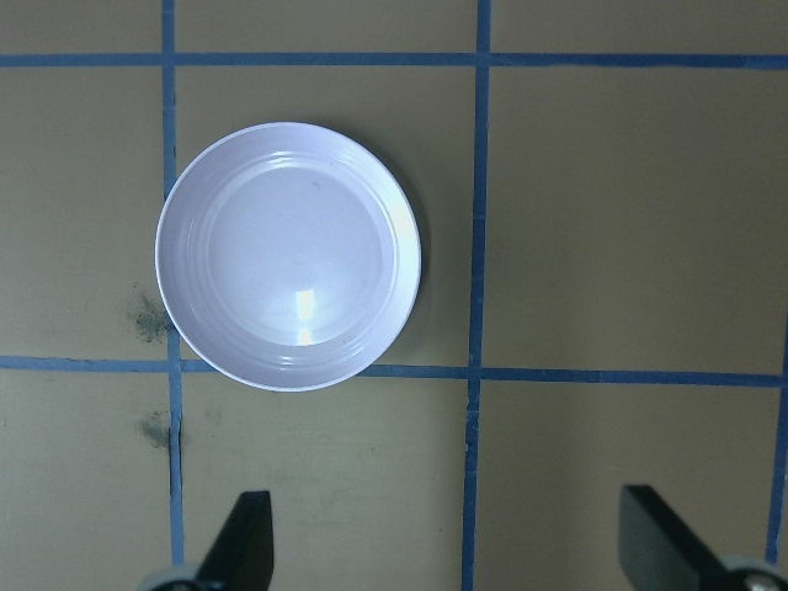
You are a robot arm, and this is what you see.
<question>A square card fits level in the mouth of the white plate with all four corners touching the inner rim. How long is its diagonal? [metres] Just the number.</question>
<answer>0.190</answer>
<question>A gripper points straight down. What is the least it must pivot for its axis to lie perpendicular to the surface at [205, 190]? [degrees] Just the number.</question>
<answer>37</answer>
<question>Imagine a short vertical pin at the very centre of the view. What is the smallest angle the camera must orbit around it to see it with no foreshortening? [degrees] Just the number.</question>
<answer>83</answer>
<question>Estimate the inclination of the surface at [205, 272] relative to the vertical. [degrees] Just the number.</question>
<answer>68</answer>
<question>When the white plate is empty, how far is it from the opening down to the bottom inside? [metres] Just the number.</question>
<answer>0.021</answer>
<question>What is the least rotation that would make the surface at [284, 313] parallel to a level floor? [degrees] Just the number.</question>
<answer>0</answer>
